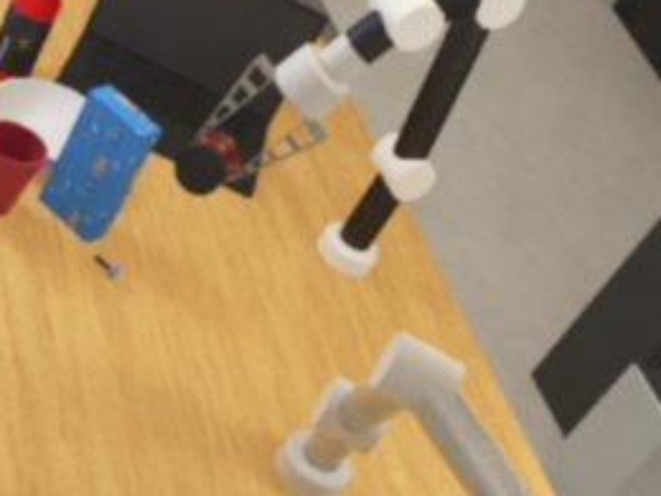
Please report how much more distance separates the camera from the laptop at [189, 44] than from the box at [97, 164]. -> About 42 cm.
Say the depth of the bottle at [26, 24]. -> Around 165 cm.
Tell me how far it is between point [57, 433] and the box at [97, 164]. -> About 36 cm, straight-line.
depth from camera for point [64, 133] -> Around 168 cm.
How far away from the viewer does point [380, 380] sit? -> It's about 116 cm away.
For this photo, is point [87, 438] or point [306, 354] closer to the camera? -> Point [87, 438].
